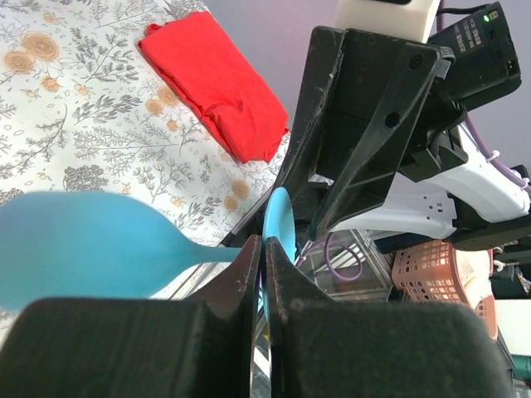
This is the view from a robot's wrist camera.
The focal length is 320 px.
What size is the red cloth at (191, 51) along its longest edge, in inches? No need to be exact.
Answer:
about 12 inches
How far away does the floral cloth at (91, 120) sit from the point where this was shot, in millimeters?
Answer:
about 441 millimeters
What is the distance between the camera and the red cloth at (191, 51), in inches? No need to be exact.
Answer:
about 23 inches
